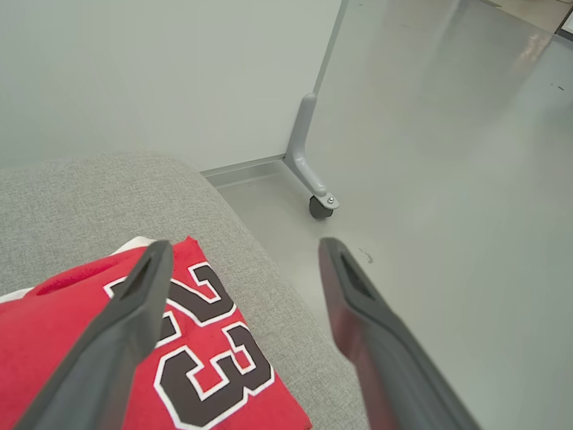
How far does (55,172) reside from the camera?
13.03 inches

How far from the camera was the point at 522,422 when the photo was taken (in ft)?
2.235

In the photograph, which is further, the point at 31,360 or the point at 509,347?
the point at 509,347

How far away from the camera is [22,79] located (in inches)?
19.04

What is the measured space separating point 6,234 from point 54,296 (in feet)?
0.432

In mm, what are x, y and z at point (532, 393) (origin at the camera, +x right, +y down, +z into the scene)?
(452, 331, 731)

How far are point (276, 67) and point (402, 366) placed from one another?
0.770m

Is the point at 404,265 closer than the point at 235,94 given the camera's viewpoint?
No

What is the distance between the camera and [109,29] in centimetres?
51.9

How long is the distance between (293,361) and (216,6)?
58.0cm

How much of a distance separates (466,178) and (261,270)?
3.419 ft

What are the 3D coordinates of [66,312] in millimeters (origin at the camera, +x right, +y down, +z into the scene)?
(-110, 49, 170)

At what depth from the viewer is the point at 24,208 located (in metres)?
0.285

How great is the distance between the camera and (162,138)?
697 mm

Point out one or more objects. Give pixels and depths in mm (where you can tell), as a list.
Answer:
- grey caster leg (309,171)
- pale floor (461,216): 1059 mm

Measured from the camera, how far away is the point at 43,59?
0.486m

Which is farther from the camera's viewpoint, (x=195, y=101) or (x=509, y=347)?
(x=509, y=347)

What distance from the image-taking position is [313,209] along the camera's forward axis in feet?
3.058
